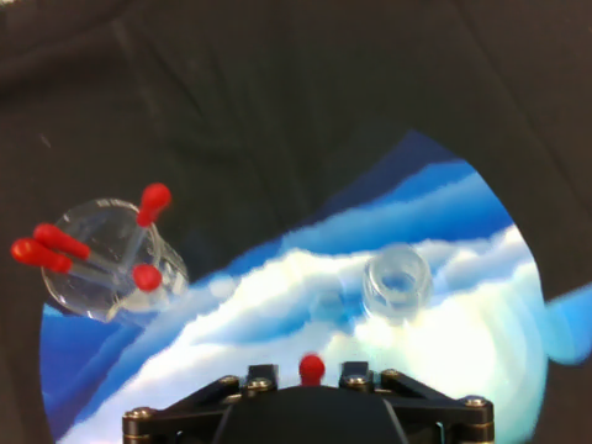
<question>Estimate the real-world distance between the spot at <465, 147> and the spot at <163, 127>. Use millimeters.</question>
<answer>Looks like 220 mm.</answer>
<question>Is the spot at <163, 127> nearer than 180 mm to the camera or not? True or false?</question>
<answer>False</answer>
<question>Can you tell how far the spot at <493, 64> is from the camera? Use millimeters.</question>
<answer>Estimated at 393 mm.</answer>
